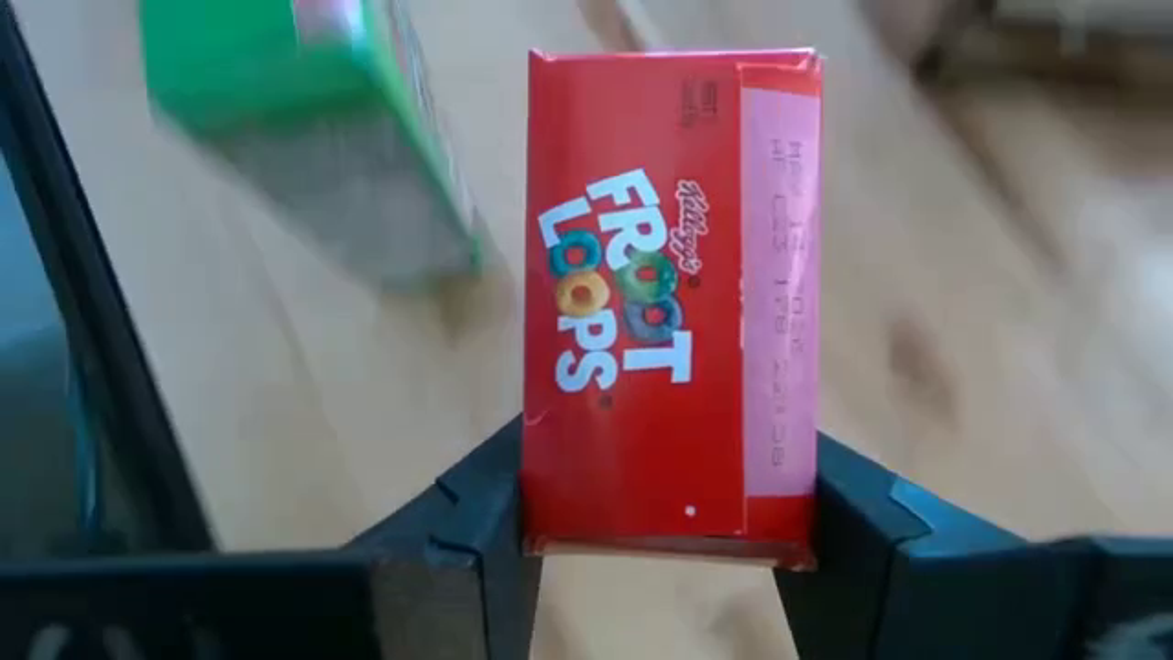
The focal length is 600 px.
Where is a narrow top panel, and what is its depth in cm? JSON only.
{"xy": [548, 505], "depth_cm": 7.3}
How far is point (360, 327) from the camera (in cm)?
22.3
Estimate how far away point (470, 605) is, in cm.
5.7
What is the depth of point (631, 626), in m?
0.20
